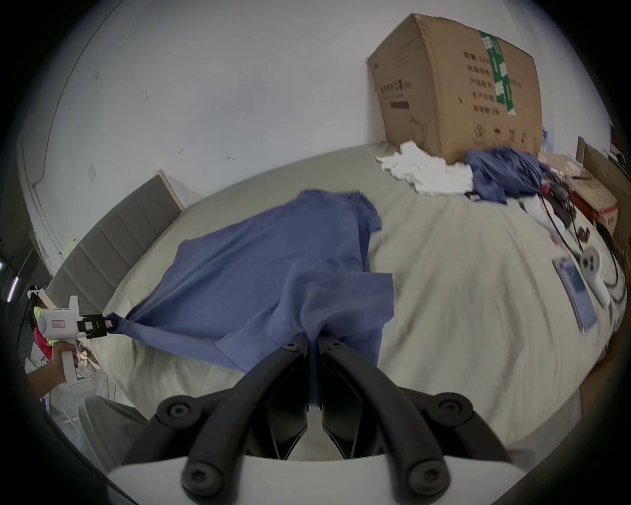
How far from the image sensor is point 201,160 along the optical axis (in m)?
1.00

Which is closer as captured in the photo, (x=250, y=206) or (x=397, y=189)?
(x=397, y=189)

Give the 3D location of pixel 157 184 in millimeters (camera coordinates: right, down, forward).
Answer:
(-1125, -486, 954)

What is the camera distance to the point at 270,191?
71.8 cm

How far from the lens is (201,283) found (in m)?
0.36

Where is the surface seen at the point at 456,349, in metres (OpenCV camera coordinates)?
(0.165, 0.113, 0.159)

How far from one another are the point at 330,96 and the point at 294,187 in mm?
617

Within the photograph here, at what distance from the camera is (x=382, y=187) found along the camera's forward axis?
1.569 ft

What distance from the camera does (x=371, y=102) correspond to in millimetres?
767

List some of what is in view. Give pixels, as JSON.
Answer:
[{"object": "tablet", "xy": [573, 294]}, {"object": "shirt", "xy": [259, 266]}]

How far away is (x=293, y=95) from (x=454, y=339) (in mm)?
1150

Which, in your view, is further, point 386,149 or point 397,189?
point 386,149

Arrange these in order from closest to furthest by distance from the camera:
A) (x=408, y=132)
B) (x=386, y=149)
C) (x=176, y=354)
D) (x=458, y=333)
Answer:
(x=458, y=333) → (x=176, y=354) → (x=408, y=132) → (x=386, y=149)

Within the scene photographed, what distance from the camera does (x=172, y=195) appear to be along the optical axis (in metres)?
1.09

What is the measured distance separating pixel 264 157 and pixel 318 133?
0.36 metres

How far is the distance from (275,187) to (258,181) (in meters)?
0.25

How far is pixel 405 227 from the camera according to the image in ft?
1.10

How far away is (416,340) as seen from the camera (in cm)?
18.8
